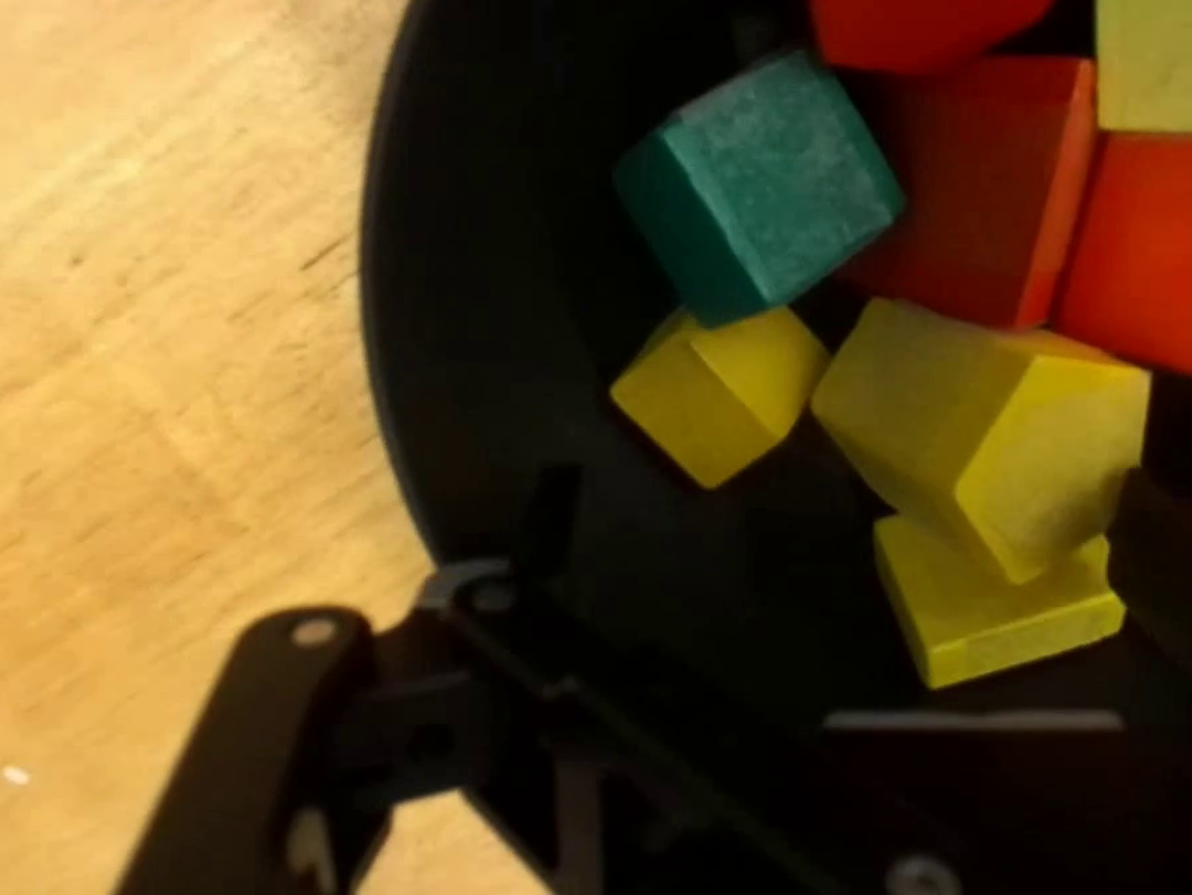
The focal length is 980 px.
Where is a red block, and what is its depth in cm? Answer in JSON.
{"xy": [986, 130], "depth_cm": 15.1}
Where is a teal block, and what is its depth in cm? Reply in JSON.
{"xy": [755, 186], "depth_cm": 14.6}
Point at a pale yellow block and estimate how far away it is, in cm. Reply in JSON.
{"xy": [980, 623], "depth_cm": 16.8}
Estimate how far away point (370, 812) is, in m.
0.111
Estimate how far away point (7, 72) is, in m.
0.179
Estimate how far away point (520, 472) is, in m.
0.161
